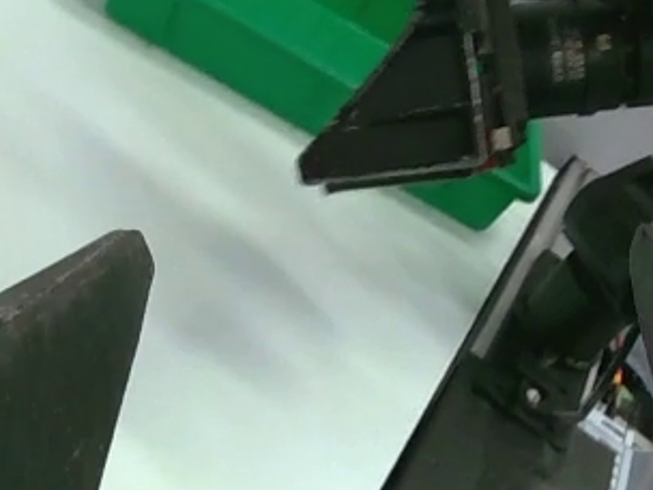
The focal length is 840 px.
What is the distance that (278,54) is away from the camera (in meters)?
0.62

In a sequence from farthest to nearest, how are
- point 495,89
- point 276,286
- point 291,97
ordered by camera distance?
point 291,97 > point 276,286 > point 495,89

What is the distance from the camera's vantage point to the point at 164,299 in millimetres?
472

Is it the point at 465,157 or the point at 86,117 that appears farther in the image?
the point at 86,117

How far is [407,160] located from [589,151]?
57.1 cm

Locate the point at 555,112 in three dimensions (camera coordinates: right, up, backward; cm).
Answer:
(11.0, 6.3, -39.1)

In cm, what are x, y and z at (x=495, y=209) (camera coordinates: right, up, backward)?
(13.4, 2.9, -65.9)

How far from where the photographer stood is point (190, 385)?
0.44 m

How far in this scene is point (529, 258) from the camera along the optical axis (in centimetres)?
67.7

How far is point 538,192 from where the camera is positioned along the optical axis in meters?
0.65

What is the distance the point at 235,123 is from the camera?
618 mm

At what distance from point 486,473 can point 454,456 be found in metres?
0.02

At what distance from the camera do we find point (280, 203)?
0.58m

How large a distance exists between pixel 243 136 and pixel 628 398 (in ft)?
1.11

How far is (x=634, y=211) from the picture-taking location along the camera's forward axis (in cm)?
51.9

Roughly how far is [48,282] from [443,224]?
55.6 cm

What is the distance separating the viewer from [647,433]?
0.59m

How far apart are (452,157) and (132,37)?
0.36m

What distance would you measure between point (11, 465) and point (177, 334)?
35.7 centimetres

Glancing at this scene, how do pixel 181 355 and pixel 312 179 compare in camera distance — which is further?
pixel 181 355

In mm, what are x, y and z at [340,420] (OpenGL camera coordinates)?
(9, -94, -472)

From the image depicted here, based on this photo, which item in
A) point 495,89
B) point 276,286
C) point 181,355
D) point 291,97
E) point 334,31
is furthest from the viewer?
point 334,31

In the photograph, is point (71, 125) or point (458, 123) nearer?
point (458, 123)
